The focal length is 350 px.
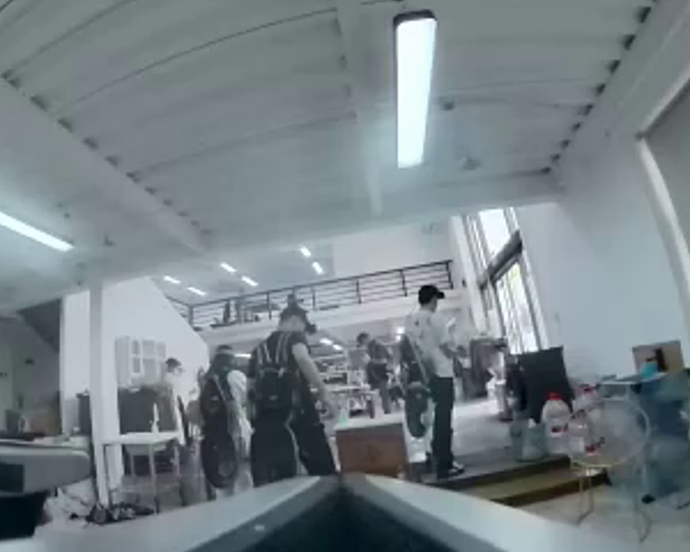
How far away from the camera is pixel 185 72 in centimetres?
175.5

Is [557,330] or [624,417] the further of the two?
[557,330]

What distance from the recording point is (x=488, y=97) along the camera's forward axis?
2299 mm

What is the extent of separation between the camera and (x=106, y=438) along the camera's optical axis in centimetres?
321.5

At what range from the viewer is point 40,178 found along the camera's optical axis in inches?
85.70

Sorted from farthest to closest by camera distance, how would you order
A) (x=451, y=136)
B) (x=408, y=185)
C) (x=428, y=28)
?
(x=408, y=185) → (x=451, y=136) → (x=428, y=28)

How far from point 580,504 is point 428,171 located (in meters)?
3.03

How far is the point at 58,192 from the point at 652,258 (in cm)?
481.5

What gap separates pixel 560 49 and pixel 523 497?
315.8 cm

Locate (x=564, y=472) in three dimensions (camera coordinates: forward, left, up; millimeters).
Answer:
(2270, -1792, -1567)

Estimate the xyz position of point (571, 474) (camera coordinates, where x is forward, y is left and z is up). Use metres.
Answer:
(2.196, -1.807, -1.549)

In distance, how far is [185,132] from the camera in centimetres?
222.1

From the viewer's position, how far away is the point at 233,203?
127.52 inches

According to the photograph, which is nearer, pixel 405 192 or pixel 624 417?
pixel 624 417

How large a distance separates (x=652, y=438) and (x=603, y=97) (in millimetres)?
2506

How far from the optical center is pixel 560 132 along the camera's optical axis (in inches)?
107.08

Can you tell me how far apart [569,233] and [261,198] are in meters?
3.21

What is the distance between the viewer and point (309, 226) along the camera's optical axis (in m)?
3.55

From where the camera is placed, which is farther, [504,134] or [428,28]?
[504,134]

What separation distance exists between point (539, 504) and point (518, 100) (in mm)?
3024

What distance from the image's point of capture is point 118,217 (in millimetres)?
3006

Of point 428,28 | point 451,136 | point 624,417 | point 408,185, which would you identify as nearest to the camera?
point 428,28

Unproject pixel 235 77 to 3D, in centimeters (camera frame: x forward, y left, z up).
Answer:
(187.1, 64.2, 119.1)
